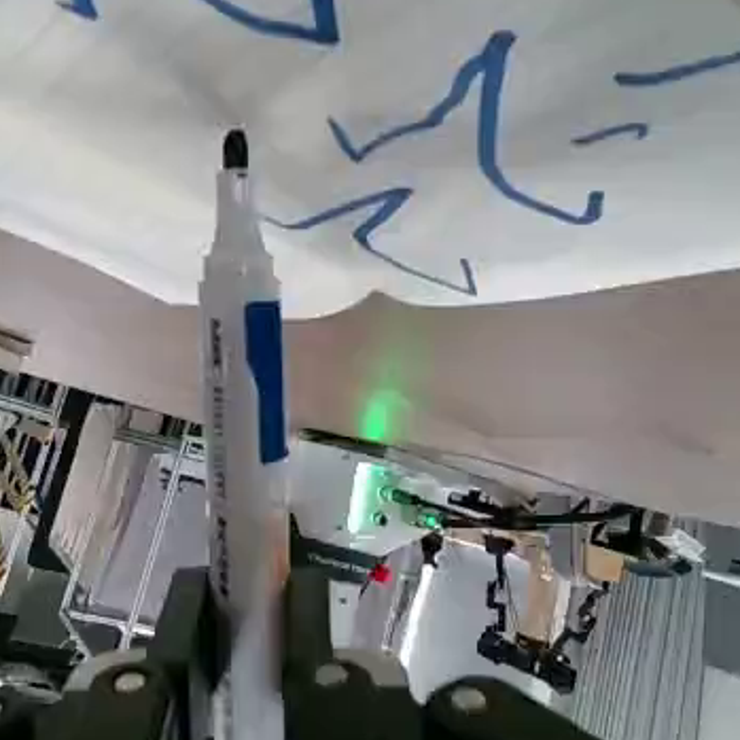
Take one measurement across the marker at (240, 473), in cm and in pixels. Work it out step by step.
Actual span ≈ 1.2 cm
Edge pixels: (209, 474), (283, 472)
Span in pixels = √((283 − 209)² + (474 − 472)²) = 74 px
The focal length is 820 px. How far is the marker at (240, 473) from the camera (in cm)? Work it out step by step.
Distance = focal length × actual span / span in pixels = 820 × 1.2 / 74 = 13.3 cm
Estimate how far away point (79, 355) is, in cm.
77.8
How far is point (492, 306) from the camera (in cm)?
26.3
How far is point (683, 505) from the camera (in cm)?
64.4
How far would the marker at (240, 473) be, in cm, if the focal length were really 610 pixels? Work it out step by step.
Distance = focal length × actual span / span in pixels = 610 × 1.2 / 74 = 9.9 cm
